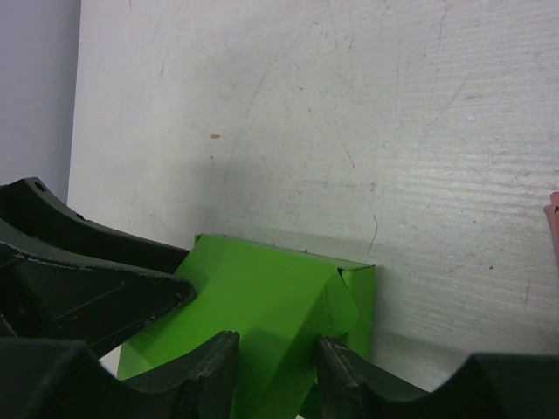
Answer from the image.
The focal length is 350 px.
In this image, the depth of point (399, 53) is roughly 16.7 cm.
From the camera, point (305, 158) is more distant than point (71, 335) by 3.9 cm.
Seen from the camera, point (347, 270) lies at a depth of 15.6 cm.
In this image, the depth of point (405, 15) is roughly 16.5 cm.
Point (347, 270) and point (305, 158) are 7.9 cm apart.
